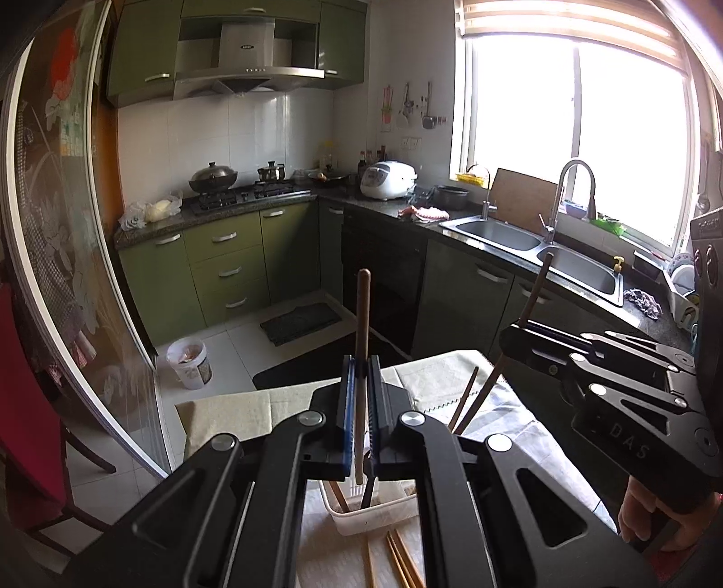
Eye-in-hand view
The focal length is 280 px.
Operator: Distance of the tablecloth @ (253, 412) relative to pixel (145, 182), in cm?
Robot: approx 182.6 cm
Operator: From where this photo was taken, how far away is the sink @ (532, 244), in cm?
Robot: 105.0 cm, roughly.
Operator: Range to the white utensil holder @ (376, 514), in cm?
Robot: Maybe 20.0 cm.
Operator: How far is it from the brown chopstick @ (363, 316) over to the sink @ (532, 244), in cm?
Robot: The distance is about 122.1 cm.
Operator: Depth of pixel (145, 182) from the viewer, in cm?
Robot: It's roughly 134.0 cm from the lens.
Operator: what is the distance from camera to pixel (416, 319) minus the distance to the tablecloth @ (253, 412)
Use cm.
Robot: Something like 89.3 cm.
